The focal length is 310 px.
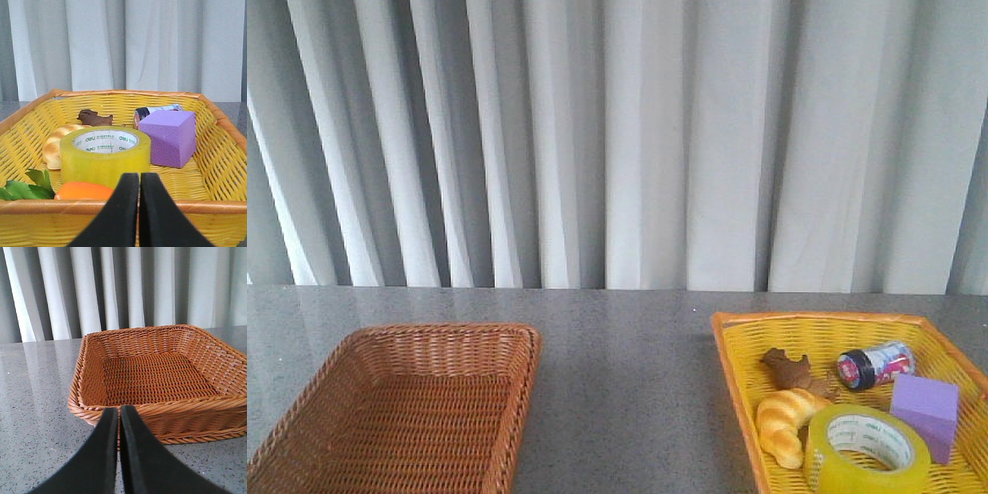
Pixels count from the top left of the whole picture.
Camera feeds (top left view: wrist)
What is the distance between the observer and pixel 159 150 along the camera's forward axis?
40.6 centimetres

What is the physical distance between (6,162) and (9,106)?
14.17 inches

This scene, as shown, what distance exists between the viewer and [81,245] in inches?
2.59

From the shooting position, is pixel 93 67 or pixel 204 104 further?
pixel 93 67

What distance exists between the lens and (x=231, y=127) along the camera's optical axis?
14.96 inches

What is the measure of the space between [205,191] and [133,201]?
0.28 metres

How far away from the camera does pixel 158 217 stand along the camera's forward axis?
0.254 ft

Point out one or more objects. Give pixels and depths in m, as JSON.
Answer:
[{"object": "yellow basket", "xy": [243, 158], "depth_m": 0.311}]

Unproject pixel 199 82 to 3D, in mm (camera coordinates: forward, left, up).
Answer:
(735, -181, 97)

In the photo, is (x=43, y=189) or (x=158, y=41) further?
(x=158, y=41)

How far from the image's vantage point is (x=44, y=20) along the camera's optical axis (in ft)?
2.31

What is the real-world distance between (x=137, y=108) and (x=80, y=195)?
0.30 meters

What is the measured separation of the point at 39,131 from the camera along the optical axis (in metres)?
0.45

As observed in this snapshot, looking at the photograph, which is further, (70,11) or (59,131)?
(70,11)

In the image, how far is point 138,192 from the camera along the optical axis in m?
0.10

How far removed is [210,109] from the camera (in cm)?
47.3

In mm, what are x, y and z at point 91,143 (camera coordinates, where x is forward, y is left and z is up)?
(410, 41, -26)

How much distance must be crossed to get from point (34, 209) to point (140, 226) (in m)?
0.13
